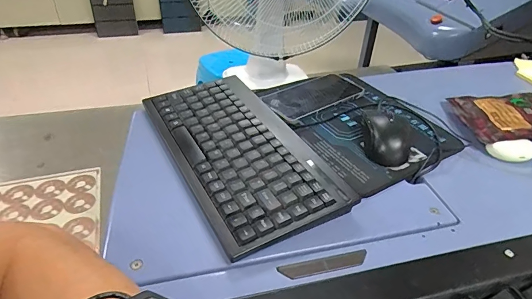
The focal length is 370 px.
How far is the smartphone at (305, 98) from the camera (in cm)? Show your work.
Opposite edges: (273, 111), (355, 83)
True size parallel to the image plane ≈ 13.3 cm
Apparent size = √((355 − 273)² + (111 − 83)²) = 87 px
Depth = focal length × true size ÷ apparent size = 370 × 13.3 ÷ 87 = 56.6 cm
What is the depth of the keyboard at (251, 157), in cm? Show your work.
Opposite edges: (204, 83), (289, 235)
True size parallel to the image plane ≈ 21.1 cm
Apparent size = √((289 − 204)² + (235 − 83)²) = 174 px
Depth = focal length × true size ÷ apparent size = 370 × 21.1 ÷ 174 = 44.9 cm
